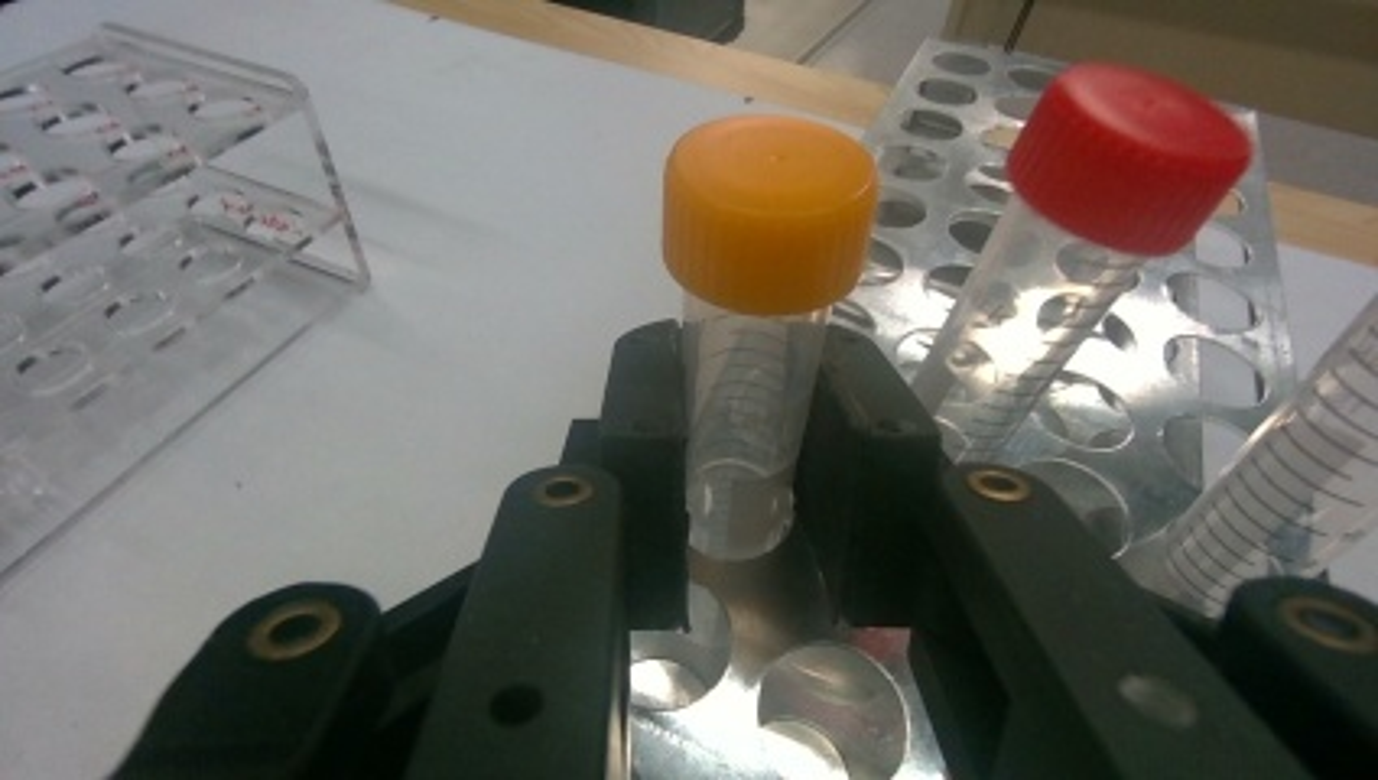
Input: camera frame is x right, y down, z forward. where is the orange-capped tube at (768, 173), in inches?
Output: (0.3, -0.7, 2.3)
